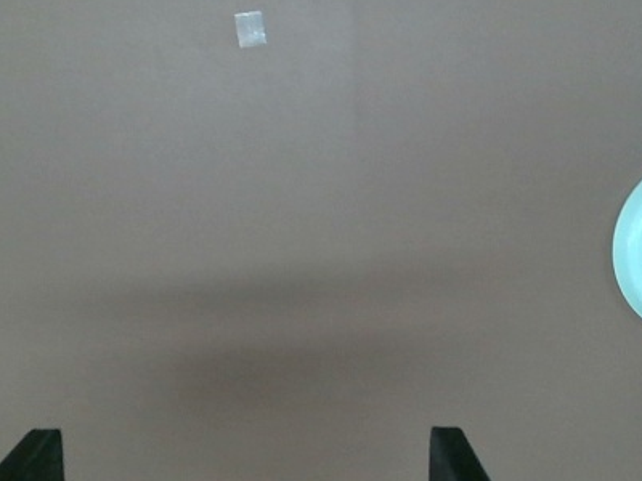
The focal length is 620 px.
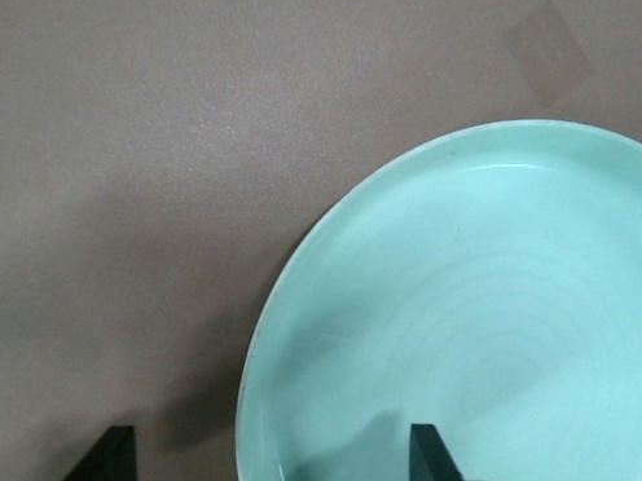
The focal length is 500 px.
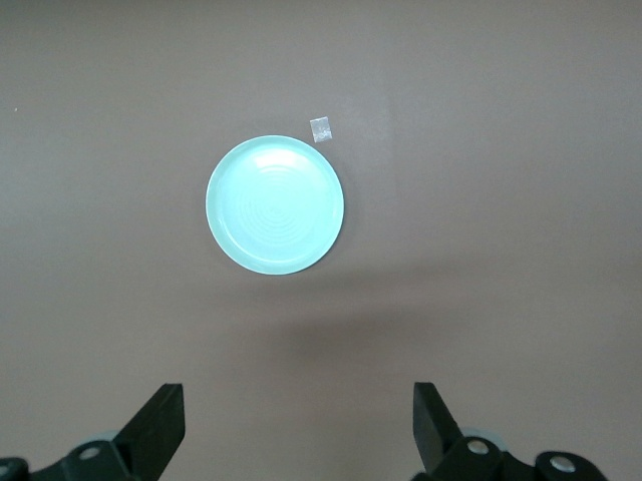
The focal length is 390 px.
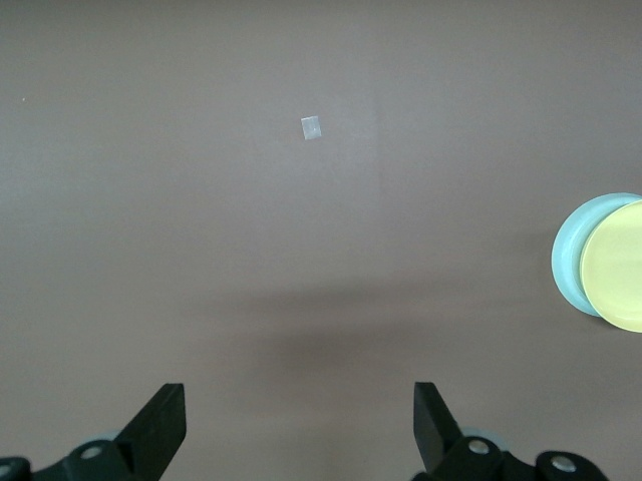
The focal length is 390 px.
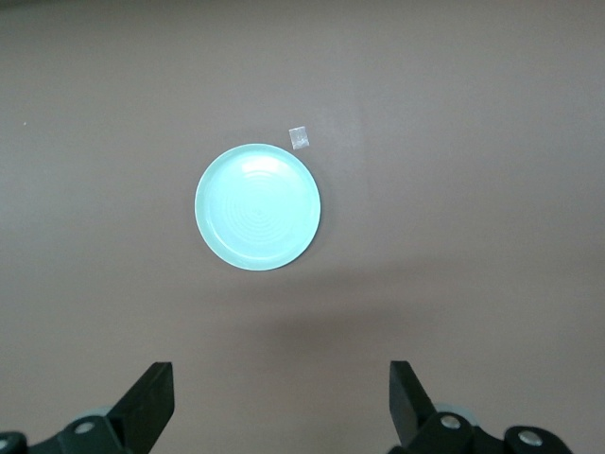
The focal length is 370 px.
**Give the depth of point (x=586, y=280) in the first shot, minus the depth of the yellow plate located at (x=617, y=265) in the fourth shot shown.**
8.6 cm

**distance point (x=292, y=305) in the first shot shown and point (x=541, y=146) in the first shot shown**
27.4 cm

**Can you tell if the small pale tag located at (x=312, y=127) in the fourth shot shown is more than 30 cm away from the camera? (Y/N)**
Y

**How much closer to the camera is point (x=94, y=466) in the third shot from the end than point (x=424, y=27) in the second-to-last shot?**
42.7 cm

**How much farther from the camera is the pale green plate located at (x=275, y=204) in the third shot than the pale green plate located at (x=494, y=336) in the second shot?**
35.7 cm

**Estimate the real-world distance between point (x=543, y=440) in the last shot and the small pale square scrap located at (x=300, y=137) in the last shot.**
48.5 cm

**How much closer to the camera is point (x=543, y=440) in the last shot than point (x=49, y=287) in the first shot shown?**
47.9 cm

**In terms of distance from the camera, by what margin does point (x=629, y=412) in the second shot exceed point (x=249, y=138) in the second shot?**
2.9 cm

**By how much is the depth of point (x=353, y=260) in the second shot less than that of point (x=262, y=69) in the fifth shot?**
36.7 cm

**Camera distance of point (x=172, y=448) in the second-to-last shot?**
13.8 cm

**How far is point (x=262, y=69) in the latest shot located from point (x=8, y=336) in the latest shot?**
58.7 cm

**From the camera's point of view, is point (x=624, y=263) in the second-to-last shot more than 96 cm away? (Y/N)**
N

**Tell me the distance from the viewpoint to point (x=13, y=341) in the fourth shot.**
60.7 cm

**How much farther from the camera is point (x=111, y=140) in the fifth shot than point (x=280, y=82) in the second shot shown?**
39.3 cm

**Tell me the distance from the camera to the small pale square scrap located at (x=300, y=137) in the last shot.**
53.4 cm

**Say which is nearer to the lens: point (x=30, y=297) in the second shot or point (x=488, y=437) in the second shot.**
Point (x=30, y=297) in the second shot

